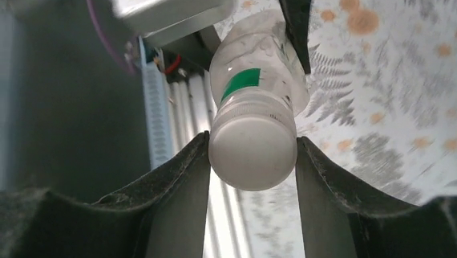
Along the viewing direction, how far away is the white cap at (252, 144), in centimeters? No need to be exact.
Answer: Roughly 14 cm.
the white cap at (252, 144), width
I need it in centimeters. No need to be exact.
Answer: Maybe 4 cm.
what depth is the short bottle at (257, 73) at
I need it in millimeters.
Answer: It's roughly 177 mm from the lens.
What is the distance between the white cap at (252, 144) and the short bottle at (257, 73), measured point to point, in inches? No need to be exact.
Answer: Roughly 2 in in a straight line.
